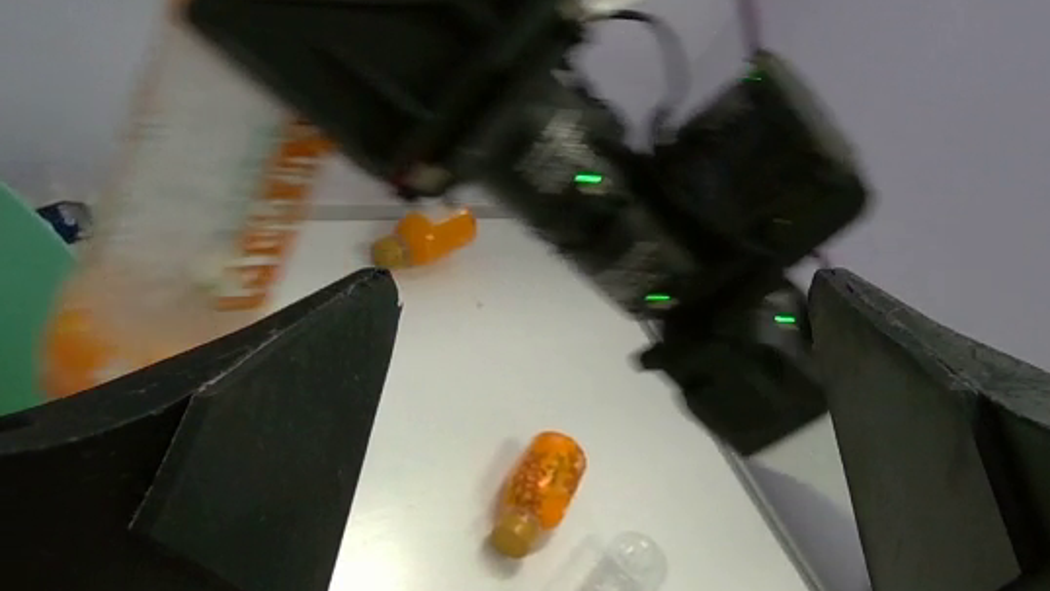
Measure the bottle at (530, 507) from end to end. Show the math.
Real span ~ 12.2 cm
Edges: (507, 554), (567, 435)
Span in the image = sqrt((567 - 507)**2 + (554 - 435)**2) = 133 px
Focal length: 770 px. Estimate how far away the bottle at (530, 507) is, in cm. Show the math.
Depth = focal length * real span / span in the image = 770 * 12.2 / 133 = 70.6 cm
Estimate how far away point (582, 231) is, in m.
0.288
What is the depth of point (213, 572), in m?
0.086
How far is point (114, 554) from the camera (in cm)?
7.0
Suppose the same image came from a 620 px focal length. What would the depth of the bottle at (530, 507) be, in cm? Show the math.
Depth = focal length * real span / span in the image = 620 * 12.2 / 133 = 56.9 cm
